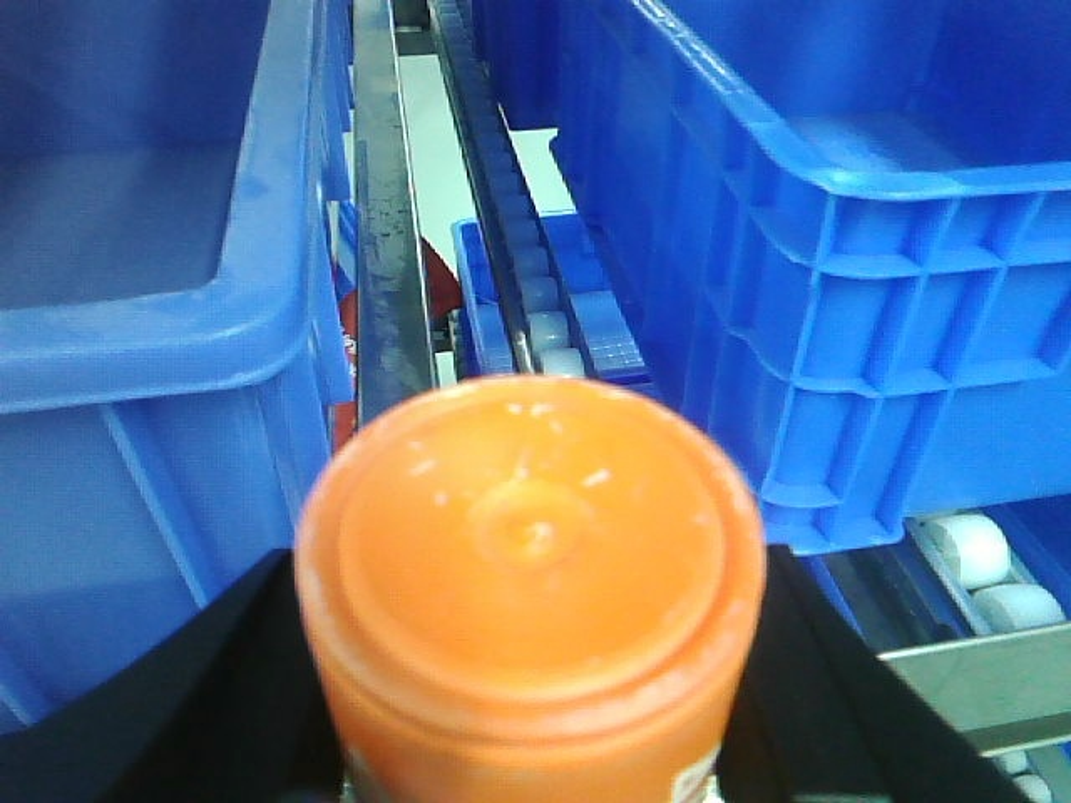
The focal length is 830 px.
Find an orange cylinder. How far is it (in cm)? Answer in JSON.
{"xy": [532, 569], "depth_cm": 8.2}
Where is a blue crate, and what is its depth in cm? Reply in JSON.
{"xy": [173, 360], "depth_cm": 17.2}
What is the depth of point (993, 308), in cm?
27.7
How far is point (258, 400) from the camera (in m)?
0.192
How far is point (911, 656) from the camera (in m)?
0.293
